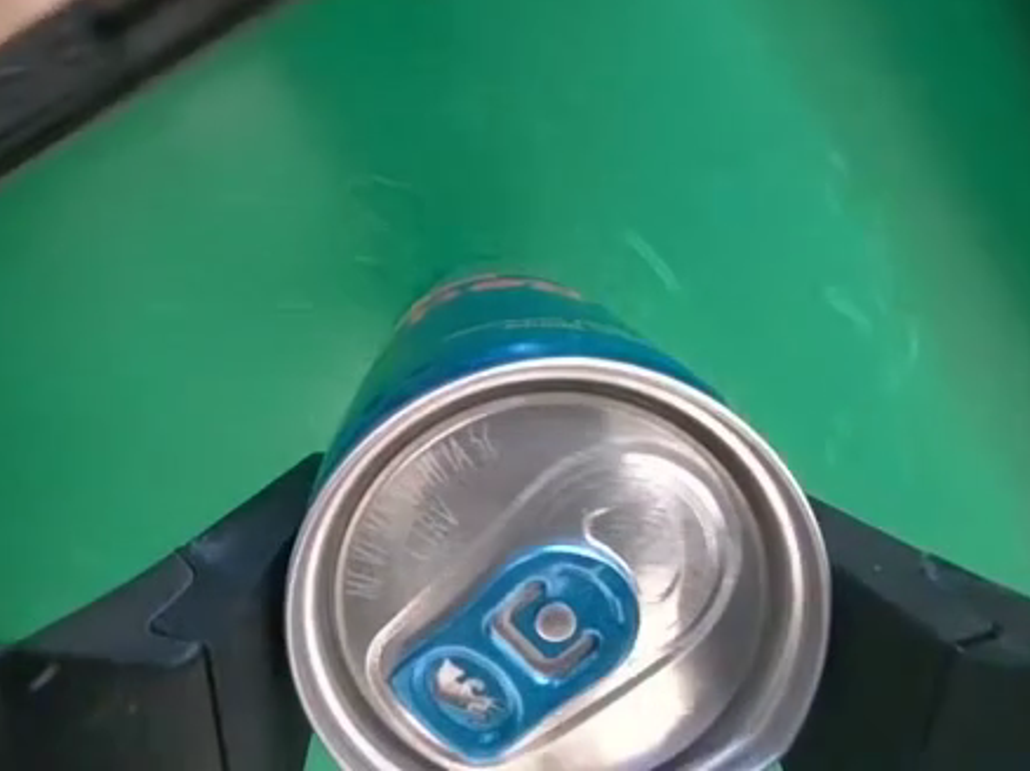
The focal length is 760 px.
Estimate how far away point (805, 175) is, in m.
0.230
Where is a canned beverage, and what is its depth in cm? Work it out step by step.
Position in the image: (560, 579)
Edges: (306, 523), (812, 523)
Span in pixels = 812 - 306 = 506 px
Physical span ≈ 4.9 cm
Depth = focal length · physical span / span in pixels = 760 · 4.9 / 506 = 7.4 cm
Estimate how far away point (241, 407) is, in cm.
23.4
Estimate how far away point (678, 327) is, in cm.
23.6
